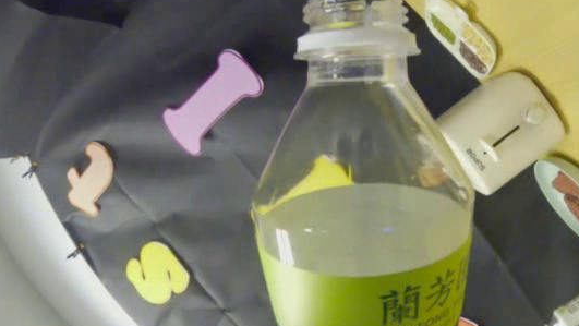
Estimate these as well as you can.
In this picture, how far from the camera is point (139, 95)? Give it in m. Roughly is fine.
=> 0.96 meters from the camera.
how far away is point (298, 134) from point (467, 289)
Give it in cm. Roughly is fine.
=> Roughly 79 centimeters in a straight line.
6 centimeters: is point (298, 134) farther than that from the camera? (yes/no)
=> Yes.
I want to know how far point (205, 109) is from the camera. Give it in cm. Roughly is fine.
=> Roughly 88 centimeters.
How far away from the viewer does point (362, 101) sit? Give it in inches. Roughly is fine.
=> Depth: 3 inches.
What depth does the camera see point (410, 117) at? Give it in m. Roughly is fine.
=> 0.08 meters, roughly.
